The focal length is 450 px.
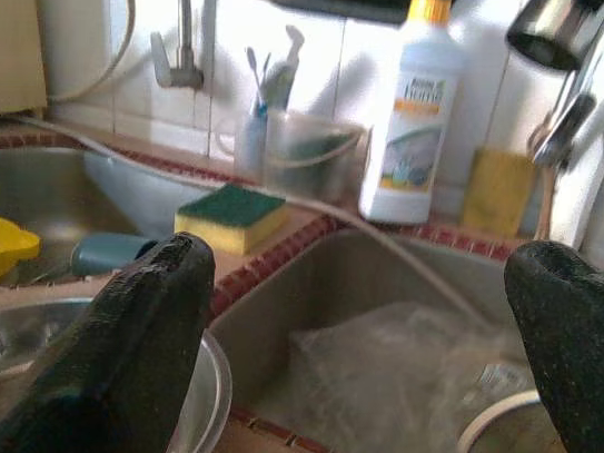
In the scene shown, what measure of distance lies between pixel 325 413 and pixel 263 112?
1.128 feet

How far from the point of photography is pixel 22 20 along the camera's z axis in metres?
0.686

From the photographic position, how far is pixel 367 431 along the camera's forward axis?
38.7 cm

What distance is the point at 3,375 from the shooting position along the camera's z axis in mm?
220

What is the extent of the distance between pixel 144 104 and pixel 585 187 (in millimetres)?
607

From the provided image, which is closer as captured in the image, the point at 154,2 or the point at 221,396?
the point at 221,396

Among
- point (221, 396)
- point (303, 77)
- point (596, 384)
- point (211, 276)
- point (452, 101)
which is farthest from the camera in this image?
point (303, 77)

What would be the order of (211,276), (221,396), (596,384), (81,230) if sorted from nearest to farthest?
1. (596,384)
2. (211,276)
3. (221,396)
4. (81,230)

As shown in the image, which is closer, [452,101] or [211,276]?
[211,276]

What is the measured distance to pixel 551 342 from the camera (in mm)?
79

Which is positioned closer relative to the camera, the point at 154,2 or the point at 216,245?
the point at 216,245

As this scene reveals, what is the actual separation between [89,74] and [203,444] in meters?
0.723

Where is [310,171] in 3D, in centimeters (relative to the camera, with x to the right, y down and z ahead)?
(1.0, -5.8, 48.2)

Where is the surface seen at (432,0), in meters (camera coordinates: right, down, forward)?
(0.123, -0.214, 0.423)

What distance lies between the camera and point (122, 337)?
63 mm

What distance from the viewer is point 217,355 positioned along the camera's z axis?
20.6cm

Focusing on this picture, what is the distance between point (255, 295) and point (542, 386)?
277 mm

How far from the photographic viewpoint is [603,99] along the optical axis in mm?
391

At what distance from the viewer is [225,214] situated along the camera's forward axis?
1.267ft

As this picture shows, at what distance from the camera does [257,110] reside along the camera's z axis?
1.788 feet

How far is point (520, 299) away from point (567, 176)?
397mm

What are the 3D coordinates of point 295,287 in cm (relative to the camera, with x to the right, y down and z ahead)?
(-0.6, 5.7, 42.3)

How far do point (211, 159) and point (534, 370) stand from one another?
0.615 m
